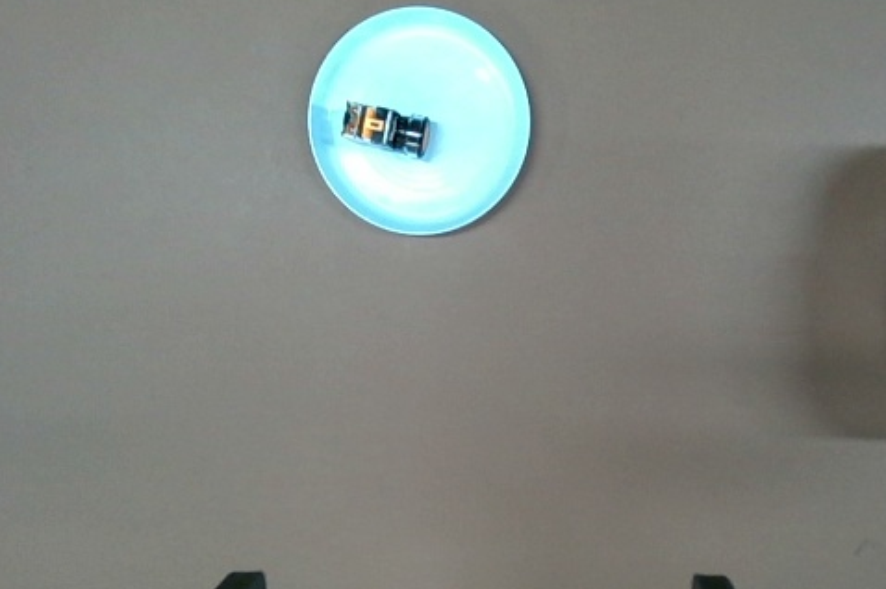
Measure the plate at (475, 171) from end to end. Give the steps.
Physical size ≈ 18.6 cm
Edge pixels: (369, 220), (470, 18)
Apparent size = √((470 − 369)² + (220 − 18)²) = 226 px
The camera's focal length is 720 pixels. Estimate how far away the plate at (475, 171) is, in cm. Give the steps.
Depth = focal length × physical size ÷ apparent size = 720 × 18.6 ÷ 226 = 59.3 cm
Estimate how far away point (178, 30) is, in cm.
60.4
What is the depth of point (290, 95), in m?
0.611
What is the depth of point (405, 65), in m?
0.602
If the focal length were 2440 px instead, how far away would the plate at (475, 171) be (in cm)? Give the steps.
Depth = focal length × physical size ÷ apparent size = 2440 × 18.6 ÷ 226 = 200.8 cm
